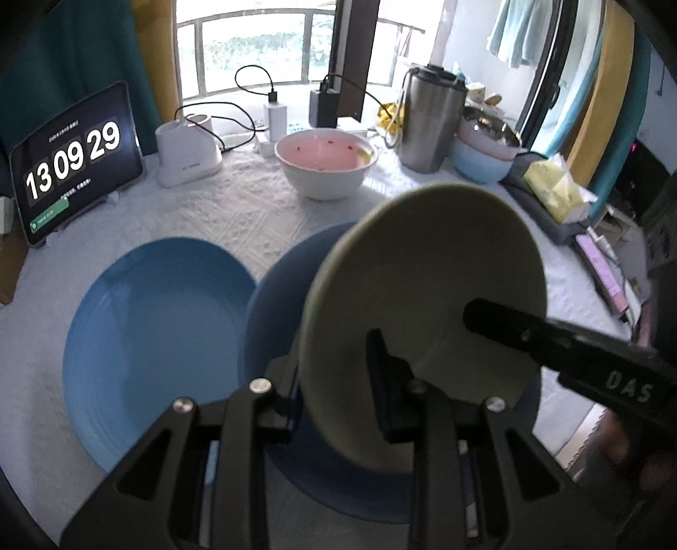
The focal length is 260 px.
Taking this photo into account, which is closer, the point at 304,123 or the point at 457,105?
the point at 457,105

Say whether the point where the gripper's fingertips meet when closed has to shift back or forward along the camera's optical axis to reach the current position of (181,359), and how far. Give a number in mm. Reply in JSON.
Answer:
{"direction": "forward", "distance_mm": 27}

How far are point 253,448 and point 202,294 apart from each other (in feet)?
0.521

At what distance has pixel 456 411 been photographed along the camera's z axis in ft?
0.218

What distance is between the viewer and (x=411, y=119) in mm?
309

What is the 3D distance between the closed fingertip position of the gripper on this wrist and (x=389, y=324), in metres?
0.030

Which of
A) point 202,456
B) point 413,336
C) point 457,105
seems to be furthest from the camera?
point 457,105

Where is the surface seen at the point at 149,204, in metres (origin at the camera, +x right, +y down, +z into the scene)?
(-0.243, -0.090, 0.267)

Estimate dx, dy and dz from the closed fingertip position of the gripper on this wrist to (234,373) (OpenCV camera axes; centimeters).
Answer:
(-6.8, 3.2, 2.5)

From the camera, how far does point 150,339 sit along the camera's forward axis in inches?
6.36

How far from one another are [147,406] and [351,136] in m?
0.361

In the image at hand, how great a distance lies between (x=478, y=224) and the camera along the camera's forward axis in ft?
0.327

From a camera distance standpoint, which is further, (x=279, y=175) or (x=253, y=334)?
(x=279, y=175)

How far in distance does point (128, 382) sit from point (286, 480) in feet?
0.453

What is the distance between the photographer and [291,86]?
1.492 metres

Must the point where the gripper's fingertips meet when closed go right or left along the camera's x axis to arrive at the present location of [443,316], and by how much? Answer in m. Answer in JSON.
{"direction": "right", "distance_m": 0.060}

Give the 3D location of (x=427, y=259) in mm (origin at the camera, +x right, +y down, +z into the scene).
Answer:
(45, -7, 122)

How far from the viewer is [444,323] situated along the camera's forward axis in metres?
0.136

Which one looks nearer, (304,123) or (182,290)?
(182,290)

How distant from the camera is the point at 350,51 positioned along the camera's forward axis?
379mm

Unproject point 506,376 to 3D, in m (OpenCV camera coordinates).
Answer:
(0.089, 0.054, 0.106)

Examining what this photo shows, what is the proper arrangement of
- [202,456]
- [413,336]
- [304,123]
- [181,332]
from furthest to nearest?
[304,123], [181,332], [413,336], [202,456]

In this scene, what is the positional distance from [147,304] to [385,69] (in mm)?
2306

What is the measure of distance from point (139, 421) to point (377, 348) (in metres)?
0.180

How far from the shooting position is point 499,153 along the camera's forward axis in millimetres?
292

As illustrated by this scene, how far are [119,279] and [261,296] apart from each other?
162 mm

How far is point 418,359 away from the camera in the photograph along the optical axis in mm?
137
